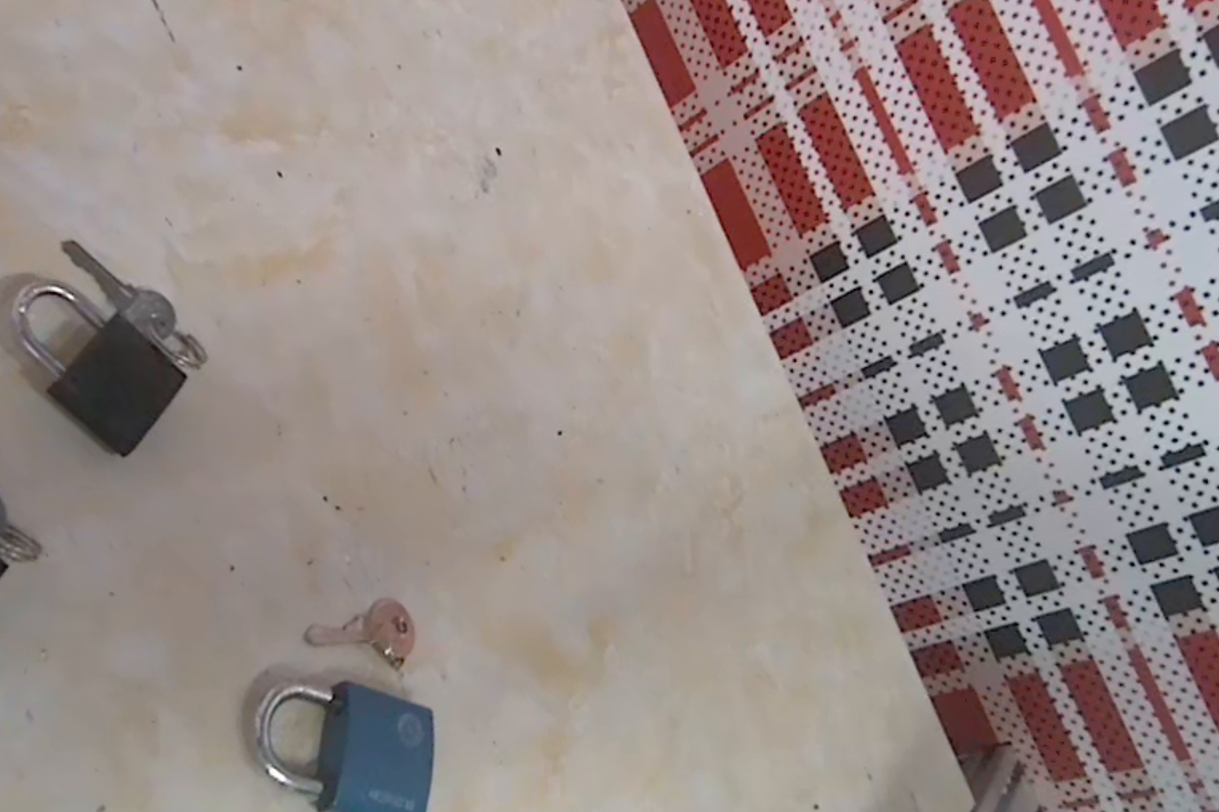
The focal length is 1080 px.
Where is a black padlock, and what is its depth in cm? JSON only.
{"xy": [117, 382], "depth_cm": 31.8}
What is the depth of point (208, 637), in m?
0.32
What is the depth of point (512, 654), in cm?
40.6
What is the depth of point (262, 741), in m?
0.31
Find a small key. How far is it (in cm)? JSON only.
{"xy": [382, 629], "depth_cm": 36.6}
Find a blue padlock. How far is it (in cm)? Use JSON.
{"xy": [372, 761], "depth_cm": 33.0}
